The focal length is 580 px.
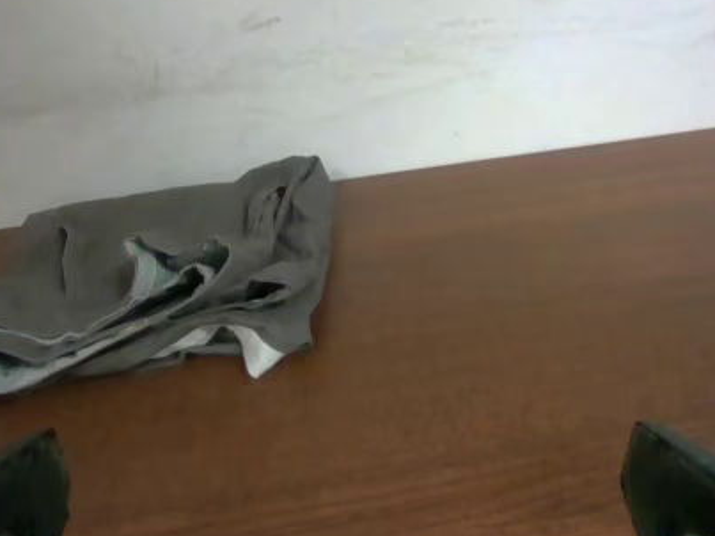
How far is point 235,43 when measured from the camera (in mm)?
543

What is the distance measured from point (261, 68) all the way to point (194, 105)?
0.078m

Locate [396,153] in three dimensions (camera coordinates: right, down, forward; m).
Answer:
(0.041, -0.122, 0.612)

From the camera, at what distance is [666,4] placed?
1.827 feet

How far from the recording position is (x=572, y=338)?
0.373 metres

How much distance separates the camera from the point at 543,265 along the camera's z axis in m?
0.447

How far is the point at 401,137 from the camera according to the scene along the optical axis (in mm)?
603

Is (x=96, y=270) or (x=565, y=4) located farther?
(x=565, y=4)

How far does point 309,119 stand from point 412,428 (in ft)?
1.196

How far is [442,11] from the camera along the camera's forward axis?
0.544 meters

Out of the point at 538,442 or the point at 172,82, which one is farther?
the point at 172,82

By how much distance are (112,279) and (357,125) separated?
0.951 feet

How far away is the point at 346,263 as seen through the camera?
0.480m

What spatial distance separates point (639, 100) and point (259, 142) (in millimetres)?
402

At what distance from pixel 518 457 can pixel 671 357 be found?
4.83 inches

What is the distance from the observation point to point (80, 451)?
0.338m

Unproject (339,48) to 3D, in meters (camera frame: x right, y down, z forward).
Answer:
(-0.018, -0.213, 0.553)

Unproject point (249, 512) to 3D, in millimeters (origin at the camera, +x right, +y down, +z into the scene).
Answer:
(-55, 123, 292)

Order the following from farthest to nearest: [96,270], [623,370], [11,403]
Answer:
[96,270] → [11,403] → [623,370]

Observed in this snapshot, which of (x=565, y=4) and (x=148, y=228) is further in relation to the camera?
(x=565, y=4)

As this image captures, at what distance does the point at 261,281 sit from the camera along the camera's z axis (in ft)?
1.310

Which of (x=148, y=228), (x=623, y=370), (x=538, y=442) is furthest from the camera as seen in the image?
(x=148, y=228)

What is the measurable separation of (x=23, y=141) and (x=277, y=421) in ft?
1.429
